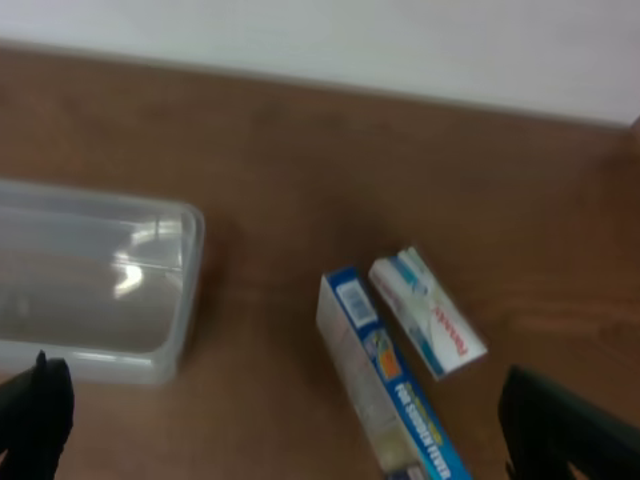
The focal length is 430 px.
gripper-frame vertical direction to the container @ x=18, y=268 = down
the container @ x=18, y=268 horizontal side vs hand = left
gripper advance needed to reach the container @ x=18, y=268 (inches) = 11
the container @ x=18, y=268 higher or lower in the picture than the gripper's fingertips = higher
